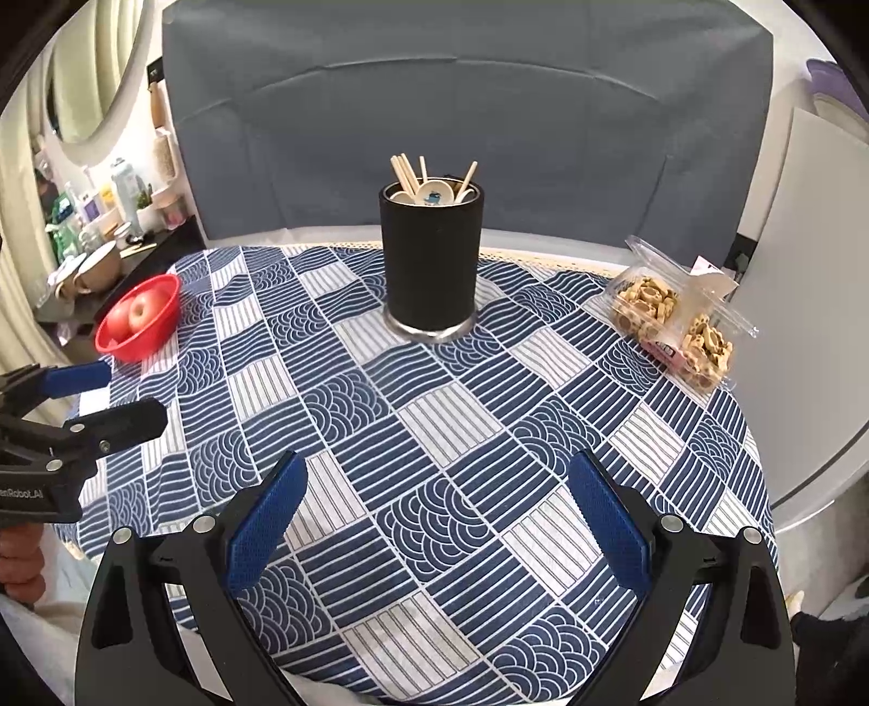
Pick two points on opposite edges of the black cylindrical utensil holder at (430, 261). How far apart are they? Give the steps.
Physical size ≈ 9.9 cm
Edges: (384, 263), (477, 263)
Size in the image = 477 - 384 = 93 px
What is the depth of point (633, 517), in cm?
6.9
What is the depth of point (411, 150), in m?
0.472
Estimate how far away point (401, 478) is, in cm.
27.5
